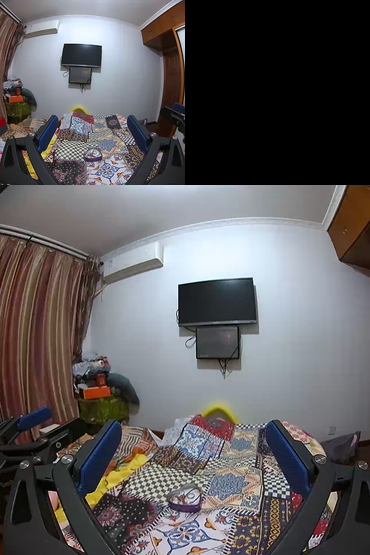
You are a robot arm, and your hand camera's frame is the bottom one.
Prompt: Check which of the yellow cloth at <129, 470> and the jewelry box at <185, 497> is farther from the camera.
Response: the yellow cloth

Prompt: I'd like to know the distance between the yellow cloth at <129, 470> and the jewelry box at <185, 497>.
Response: approx. 12.3 inches

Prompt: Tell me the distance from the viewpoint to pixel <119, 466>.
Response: approx. 32.9 inches

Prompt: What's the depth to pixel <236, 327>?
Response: approx. 57.1 inches

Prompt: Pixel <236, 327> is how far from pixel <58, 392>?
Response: approx. 75.7 inches

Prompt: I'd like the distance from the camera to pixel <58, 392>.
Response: approx. 60.7 inches

